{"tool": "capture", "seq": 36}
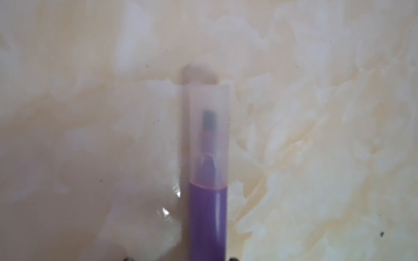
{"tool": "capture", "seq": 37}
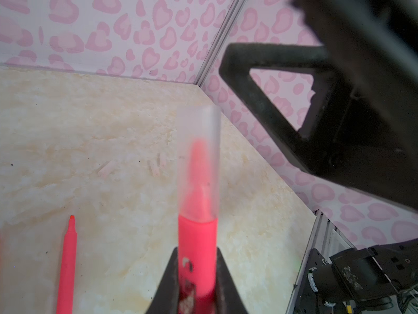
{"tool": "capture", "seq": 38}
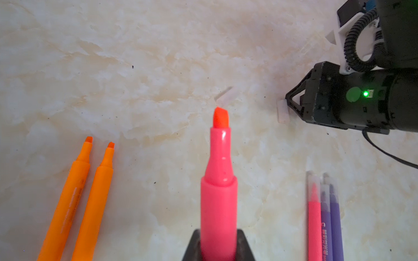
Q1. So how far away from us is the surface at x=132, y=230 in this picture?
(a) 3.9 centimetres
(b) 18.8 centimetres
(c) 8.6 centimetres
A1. b

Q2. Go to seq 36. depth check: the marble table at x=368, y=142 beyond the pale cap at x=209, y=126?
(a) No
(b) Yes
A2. b

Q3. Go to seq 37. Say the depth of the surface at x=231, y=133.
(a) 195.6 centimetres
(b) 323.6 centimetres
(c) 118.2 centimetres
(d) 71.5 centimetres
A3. d

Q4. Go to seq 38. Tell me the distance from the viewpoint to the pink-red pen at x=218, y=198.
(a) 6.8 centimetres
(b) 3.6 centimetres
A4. a

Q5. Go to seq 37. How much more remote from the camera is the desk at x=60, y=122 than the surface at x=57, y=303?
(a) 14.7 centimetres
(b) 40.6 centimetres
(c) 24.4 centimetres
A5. a

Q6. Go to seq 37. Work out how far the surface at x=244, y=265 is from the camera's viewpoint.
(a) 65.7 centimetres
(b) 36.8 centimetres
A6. b

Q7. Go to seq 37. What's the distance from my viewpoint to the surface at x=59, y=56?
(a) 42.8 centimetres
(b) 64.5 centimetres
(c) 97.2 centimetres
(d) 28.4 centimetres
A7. a

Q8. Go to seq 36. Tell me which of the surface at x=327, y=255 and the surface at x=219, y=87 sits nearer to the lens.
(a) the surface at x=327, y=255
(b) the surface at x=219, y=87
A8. b

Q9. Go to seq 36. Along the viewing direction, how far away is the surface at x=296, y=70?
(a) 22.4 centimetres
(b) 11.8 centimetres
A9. b

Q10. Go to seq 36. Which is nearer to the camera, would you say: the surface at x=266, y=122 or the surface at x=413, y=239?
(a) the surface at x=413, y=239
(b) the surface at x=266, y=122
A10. b

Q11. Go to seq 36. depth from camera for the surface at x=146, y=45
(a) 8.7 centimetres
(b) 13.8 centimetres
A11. a

